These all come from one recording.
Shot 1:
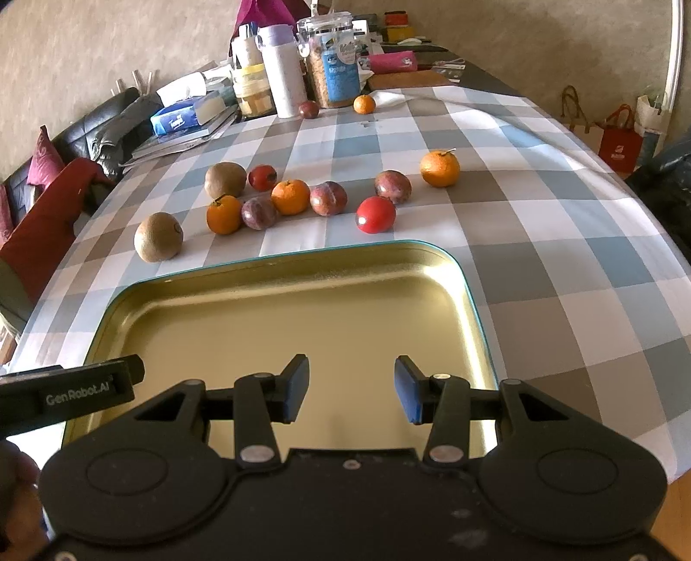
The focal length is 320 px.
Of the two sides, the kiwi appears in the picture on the left.
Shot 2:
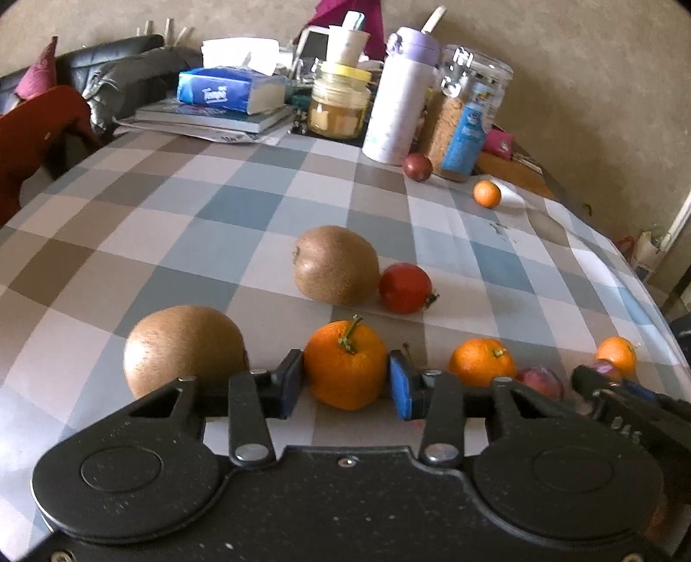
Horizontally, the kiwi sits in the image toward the left.
